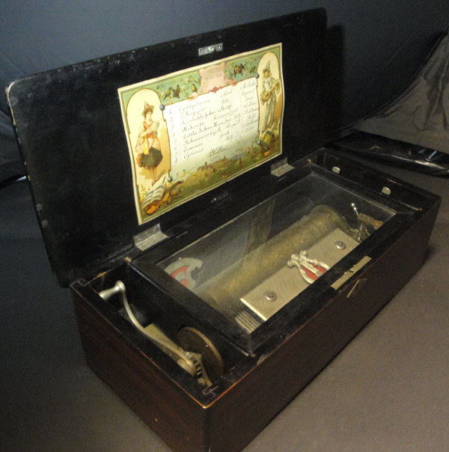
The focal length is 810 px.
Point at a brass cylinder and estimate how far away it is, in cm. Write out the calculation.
Pixel: (270, 259)
Edges: (209, 302), (334, 211)
Span in the image = sqrt((334 - 209)^2 + (302 - 211)^2) = 155 px
Real span: about 19.3 cm
Depth = focal length * real span / span in the image = 810 * 19.3 / 155 = 100.9 cm
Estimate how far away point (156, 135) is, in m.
0.91
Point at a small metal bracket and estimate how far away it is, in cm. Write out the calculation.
Pixel: (149, 237)
Edges: (135, 244), (162, 231)
Span in the image = sqrt((162 - 135)^2 + (244 - 231)^2) = 30 px
Real span: about 3.5 cm
Depth = focal length * real span / span in the image = 810 * 3.5 / 30 = 94.5 cm
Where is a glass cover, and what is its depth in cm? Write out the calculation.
Pixel: (275, 250)
Edges: (191, 290), (376, 203)
Span in the image = sqrt((376 - 191)^2 + (290 - 203)^2) = 204 px
Real span: about 25.5 cm
Depth = focal length * real span / span in the image = 810 * 25.5 / 204 = 101.2 cm
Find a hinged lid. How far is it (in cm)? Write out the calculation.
Pixel: (108, 137)
Edges: (34, 197), (323, 38)
Span in the image = sqrt((323 - 34)^2 + (197 - 38)^2) = 330 px
Real span: about 35.9 cm
Depth = focal length * real span / span in the image = 810 * 35.9 / 330 = 88.1 cm
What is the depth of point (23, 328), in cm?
101.6
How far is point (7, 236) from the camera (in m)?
1.17
